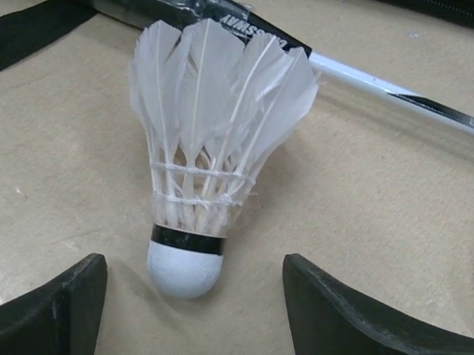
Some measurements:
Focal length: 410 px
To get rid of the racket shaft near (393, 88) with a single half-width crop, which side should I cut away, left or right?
Right

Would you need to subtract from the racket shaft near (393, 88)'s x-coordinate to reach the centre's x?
Yes

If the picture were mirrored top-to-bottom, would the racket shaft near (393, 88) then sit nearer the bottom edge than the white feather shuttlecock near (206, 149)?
Yes

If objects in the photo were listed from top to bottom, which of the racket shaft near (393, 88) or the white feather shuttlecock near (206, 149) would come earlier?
The racket shaft

